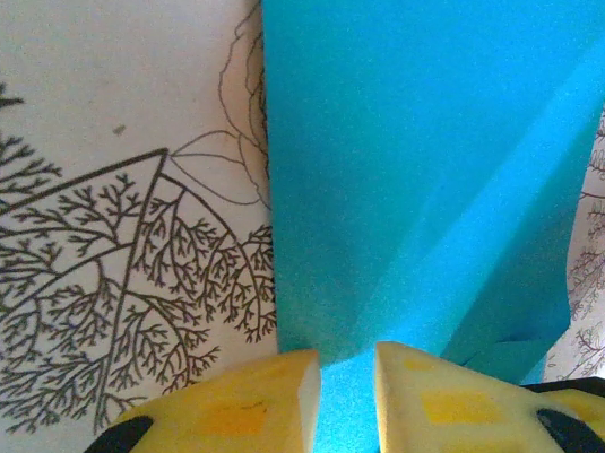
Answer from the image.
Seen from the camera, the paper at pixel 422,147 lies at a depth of 3.4 in.
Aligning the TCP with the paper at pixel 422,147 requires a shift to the right.
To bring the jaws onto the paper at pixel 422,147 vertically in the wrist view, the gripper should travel 1.7 in up.
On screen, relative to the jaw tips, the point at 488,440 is lower.
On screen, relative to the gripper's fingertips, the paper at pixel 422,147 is higher.
